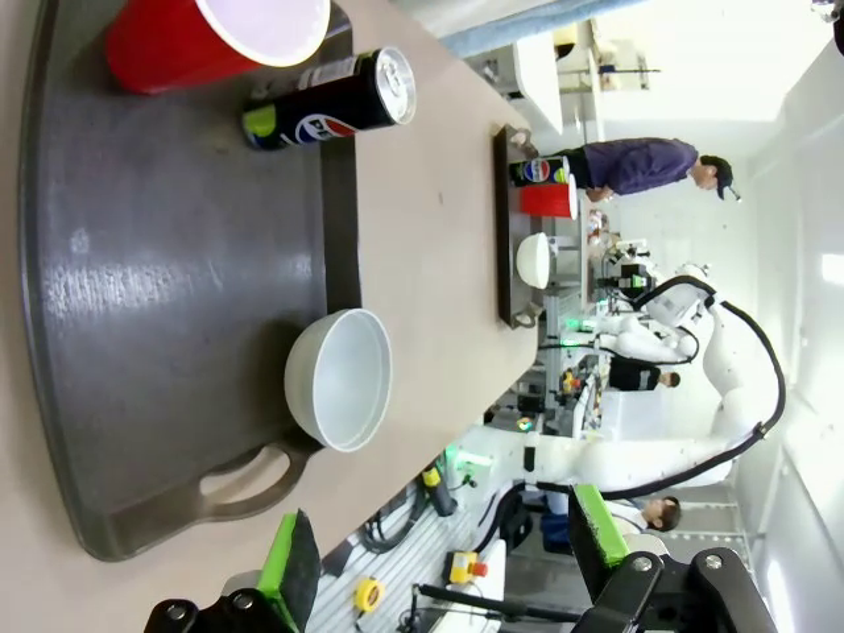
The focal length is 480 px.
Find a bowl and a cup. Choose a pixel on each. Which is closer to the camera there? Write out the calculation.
Bowl: pixel (340, 380), depth ≈ 40.7 cm
Cup: pixel (211, 40), depth ≈ 16.1 cm
Comparison: 16.1 < 40.7
Answer: cup
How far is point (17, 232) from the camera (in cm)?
16.5
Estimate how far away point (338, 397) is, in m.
0.40
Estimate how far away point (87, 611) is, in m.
0.20
